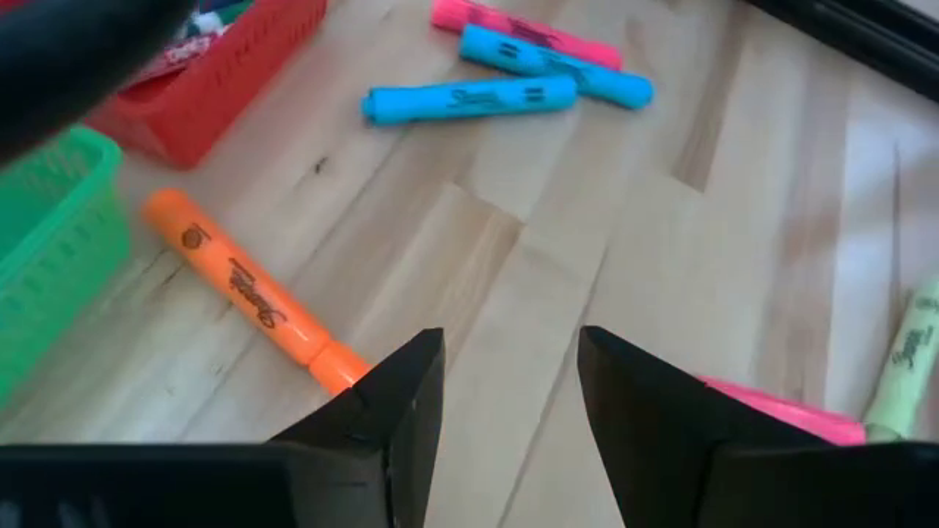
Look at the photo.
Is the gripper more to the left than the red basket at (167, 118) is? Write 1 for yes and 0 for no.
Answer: 0
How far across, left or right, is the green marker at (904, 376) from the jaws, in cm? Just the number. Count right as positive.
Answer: 20.9
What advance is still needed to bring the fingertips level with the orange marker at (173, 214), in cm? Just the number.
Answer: 8.7
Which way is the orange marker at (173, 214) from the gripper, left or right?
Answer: left
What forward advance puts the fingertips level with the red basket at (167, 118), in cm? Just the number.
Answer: 8.4
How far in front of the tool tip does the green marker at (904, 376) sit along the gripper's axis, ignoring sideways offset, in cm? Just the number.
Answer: 11.0
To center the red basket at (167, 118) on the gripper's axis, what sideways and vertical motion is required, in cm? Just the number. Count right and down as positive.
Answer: (-12.2, -4.8)
